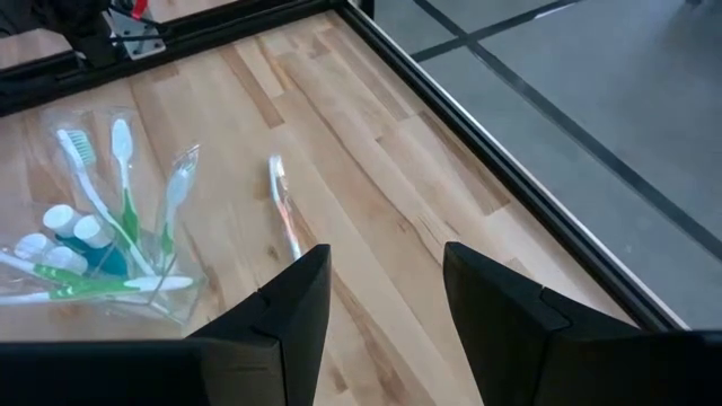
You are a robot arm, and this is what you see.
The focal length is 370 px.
Work out where to send the fingers, relative to themselves, to reach the toothbrush located at (121,135). Shift 191 mm left, 4 mm up and 182 mm forward.
